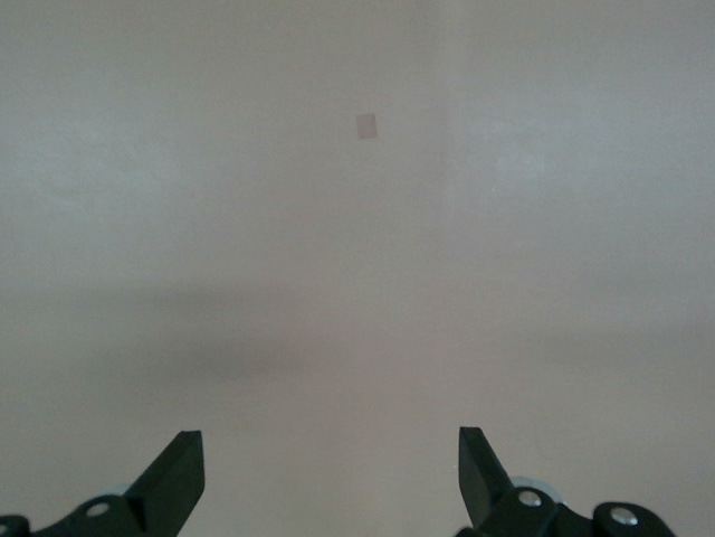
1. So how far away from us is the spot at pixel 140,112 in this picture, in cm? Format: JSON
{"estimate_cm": 53.0}
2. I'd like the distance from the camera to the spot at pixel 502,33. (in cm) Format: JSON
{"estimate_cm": 51.7}
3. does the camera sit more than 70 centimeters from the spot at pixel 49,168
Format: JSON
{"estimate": false}
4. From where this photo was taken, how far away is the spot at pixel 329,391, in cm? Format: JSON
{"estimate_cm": 58.5}
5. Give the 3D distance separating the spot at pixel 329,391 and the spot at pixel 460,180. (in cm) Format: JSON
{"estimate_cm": 32.5}
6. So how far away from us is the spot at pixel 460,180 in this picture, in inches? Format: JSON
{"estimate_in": 21.4}
